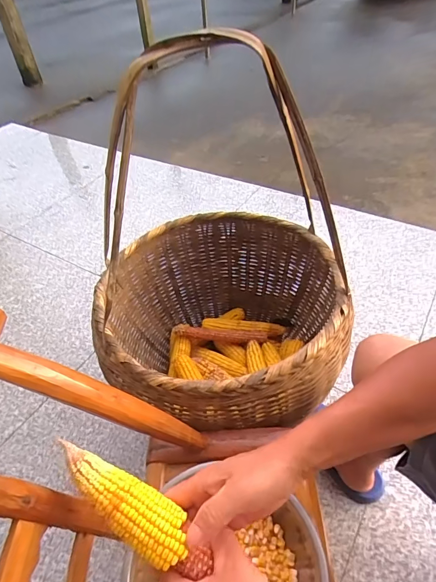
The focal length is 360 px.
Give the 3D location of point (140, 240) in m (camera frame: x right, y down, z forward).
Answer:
(-0.177, -0.114, 0.831)

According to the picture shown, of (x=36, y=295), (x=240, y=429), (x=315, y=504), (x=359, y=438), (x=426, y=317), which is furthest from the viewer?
(x=36, y=295)

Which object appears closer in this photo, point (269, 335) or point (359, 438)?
point (359, 438)

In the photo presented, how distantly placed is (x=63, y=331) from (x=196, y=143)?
4.183ft

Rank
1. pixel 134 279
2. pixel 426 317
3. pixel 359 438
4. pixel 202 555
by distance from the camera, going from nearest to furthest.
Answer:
pixel 202 555
pixel 359 438
pixel 134 279
pixel 426 317

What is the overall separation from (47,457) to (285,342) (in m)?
0.66

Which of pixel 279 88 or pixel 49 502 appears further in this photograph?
pixel 279 88

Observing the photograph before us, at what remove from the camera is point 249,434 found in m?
0.57

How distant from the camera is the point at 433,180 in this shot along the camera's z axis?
1855mm

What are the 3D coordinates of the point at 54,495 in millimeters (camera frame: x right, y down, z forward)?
(-159, 199, 352)

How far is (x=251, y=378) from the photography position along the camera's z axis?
0.56m

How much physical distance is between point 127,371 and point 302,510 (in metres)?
0.33

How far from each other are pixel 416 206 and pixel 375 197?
0.18 m

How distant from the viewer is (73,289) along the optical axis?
1.28 metres

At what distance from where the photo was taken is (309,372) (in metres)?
0.59

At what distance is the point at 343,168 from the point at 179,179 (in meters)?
0.90

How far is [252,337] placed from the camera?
0.97 meters

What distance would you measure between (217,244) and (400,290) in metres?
0.65

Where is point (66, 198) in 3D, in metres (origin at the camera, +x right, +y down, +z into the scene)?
(-0.706, -0.433, 1.691)

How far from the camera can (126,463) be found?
0.86 meters

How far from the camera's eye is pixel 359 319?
1110 millimetres

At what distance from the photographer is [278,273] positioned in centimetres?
98.9
